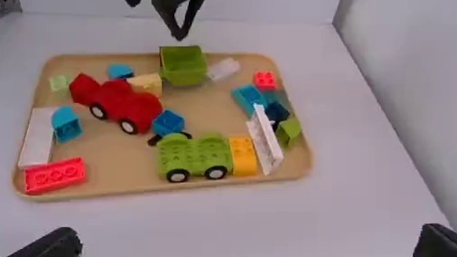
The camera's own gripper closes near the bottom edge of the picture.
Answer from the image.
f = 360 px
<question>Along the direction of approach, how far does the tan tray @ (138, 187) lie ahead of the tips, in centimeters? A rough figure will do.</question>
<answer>28 centimeters</answer>
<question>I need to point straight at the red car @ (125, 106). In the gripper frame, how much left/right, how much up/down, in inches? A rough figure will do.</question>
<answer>7 inches left, 5 inches down</answer>
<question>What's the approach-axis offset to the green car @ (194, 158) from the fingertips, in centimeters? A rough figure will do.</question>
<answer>31 centimeters</answer>
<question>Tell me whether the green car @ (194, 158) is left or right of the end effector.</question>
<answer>Left</answer>
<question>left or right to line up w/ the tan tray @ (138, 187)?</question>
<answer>Left</answer>
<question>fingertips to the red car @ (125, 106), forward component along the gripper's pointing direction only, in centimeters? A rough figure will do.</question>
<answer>37 centimeters</answer>
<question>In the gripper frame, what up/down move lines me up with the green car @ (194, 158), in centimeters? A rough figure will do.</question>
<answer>17 centimeters down</answer>
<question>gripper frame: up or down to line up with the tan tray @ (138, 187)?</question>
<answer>Down</answer>
